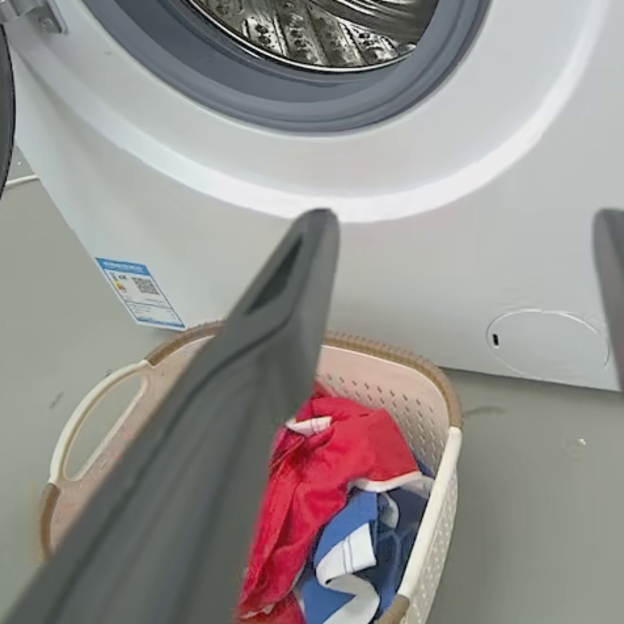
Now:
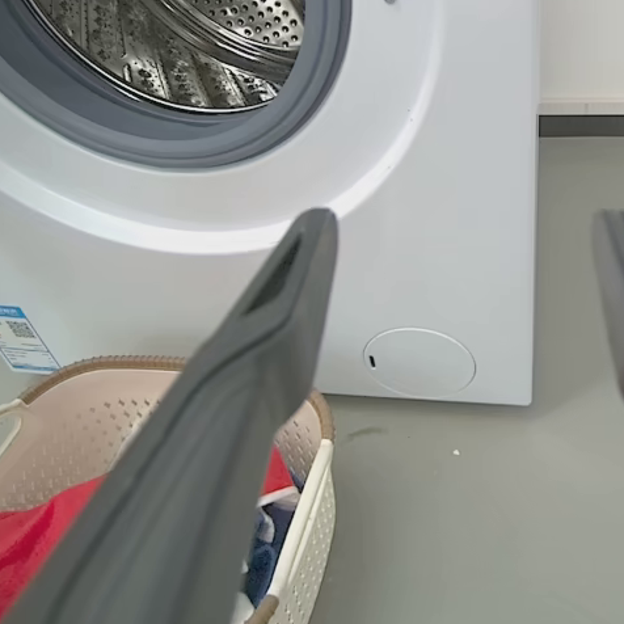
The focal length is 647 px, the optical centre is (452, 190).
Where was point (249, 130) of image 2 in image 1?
[381, 91]
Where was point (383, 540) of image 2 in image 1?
[504, 529]
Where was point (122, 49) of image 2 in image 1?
[239, 3]
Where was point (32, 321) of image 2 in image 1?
[156, 279]
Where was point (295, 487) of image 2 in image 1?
[421, 471]
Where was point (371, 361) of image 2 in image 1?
[495, 339]
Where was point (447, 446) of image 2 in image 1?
[571, 433]
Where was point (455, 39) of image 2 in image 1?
out of view
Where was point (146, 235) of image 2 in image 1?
[267, 200]
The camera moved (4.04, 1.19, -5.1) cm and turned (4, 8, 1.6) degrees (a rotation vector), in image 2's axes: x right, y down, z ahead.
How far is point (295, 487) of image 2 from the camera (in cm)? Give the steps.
Same point in image 1: (421, 471)
Lens distortion: small
With the camera's turn undone = (421, 471) rotated by (-4, -8, -1.6) degrees = (336, 534)
Disparity in y = 534 - 487 = 47 px
Pixels from centre = 534 - 190 = 344 px
Depth = (focal length * move down - pixels from centre * move ahead) / disparity = (647 * 1.19 - 344 * (-5.1)) / 47 = (769.93 - (-1754.4)) / 47 = 2524.33 / 47 = 53.7 cm
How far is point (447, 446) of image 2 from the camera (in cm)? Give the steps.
Same point in image 1: (571, 433)
Lens distortion: small
With the camera's turn undone = (571, 433) rotated by (-4, -8, -1.6) degrees = (489, 479)
Disparity in x = 489 - 447 = 42 px
Pixels from centre = 489 - 452 = 37 px
Depth = (focal length * move right - pixels from centre * move ahead) / disparity = (647 * 4.04 - 37 * (-5.1)) / 42 = (2613.88 - (-188.7)) / 42 = 2802.58 / 42 = 66.7 cm
